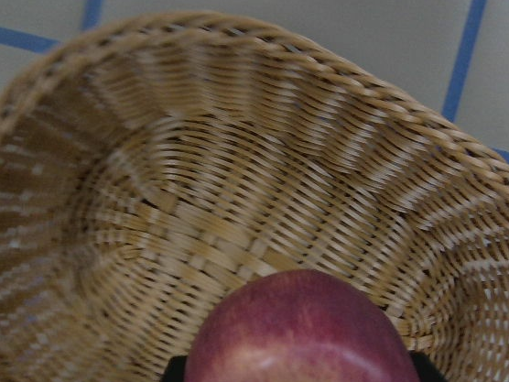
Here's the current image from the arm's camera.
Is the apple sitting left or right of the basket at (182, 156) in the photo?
right

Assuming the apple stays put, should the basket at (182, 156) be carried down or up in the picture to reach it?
down

